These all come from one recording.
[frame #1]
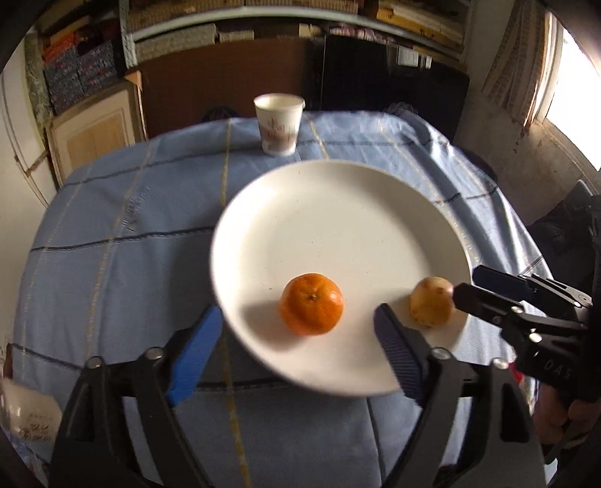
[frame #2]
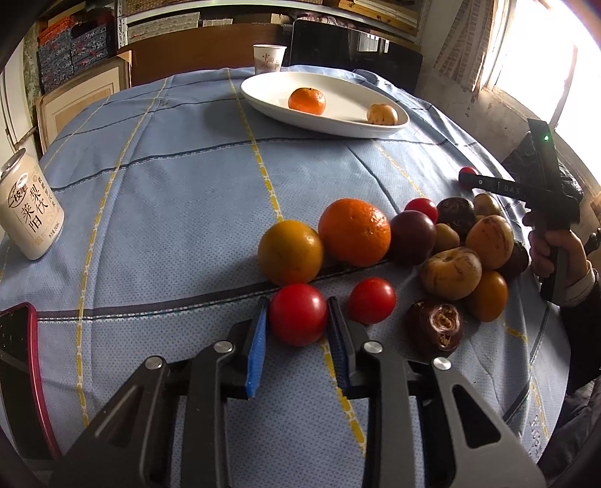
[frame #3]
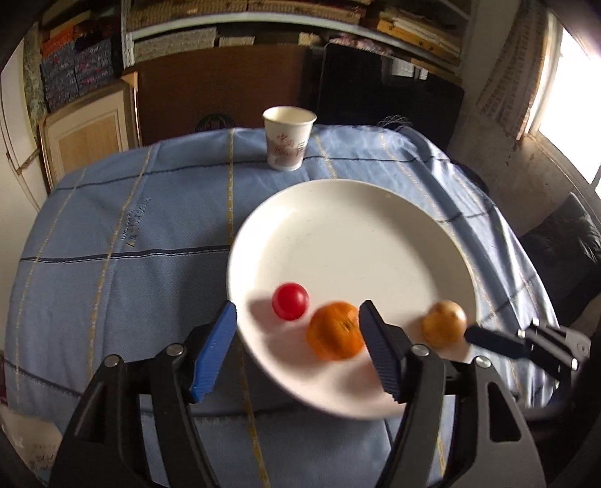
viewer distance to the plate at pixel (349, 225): 26.8 cm
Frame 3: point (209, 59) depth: 71.5 cm
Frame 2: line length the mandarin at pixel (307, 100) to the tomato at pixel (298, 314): 24.7 cm
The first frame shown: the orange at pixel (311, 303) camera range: 15.5 cm
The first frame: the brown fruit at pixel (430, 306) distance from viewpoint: 16.7 cm
